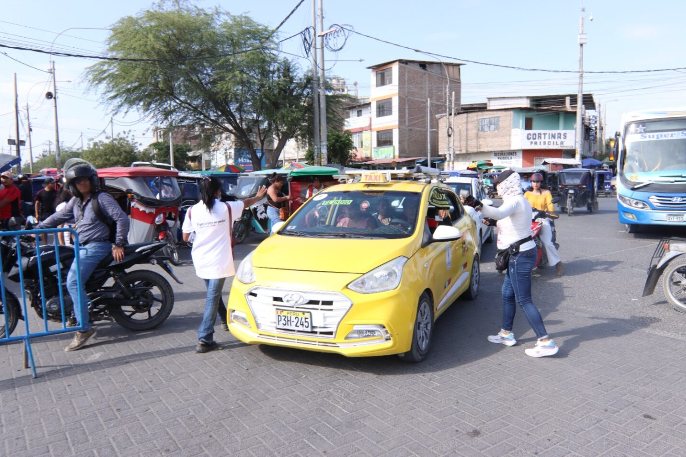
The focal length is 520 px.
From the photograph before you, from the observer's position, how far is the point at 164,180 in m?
11.1

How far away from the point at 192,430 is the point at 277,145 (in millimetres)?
25464

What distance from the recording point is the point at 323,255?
4741 millimetres

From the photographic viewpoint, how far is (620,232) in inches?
570

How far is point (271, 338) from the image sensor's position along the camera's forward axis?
4500mm

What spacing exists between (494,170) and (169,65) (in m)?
23.5

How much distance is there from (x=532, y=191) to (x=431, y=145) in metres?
40.1

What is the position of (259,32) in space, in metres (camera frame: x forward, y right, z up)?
(25.02, -3.98, 9.41)

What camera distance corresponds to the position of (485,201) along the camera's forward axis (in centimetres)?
527

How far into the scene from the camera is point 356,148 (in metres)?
43.5

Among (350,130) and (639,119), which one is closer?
(639,119)

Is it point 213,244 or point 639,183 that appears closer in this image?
point 213,244

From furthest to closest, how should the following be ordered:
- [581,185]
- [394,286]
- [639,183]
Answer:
[581,185] → [639,183] → [394,286]

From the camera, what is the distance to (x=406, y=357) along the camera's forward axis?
4.60 metres

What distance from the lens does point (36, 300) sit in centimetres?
538

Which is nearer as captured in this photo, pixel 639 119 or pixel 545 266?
pixel 545 266

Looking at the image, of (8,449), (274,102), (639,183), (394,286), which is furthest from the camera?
(274,102)

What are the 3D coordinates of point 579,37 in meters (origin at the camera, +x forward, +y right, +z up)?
(35.60, 16.33, 13.14)

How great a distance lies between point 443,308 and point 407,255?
1100 mm

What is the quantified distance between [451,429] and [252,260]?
7.67ft

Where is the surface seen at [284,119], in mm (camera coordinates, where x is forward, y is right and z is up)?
(25454, -2866, 5312)

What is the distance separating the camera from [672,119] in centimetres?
1236

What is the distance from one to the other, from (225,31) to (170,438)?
78.3ft
